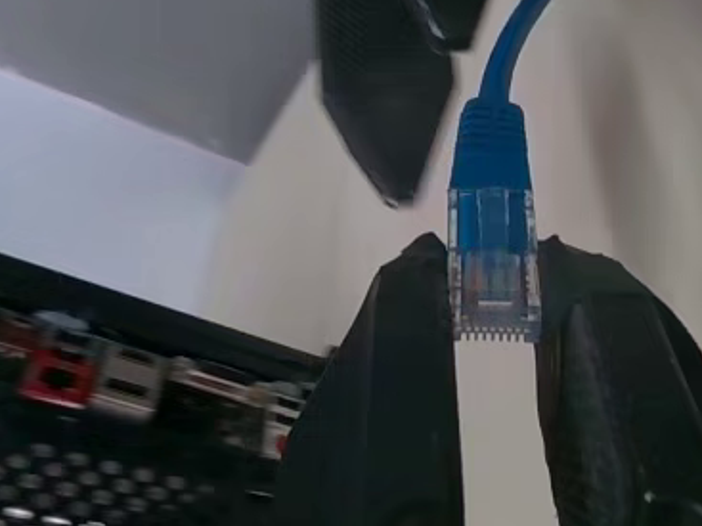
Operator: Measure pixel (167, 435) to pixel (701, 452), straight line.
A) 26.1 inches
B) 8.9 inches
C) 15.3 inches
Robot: B) 8.9 inches
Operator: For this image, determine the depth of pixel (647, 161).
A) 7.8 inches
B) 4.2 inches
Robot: A) 7.8 inches
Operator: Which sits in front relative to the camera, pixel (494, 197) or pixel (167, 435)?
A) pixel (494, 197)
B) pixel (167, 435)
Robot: A) pixel (494, 197)
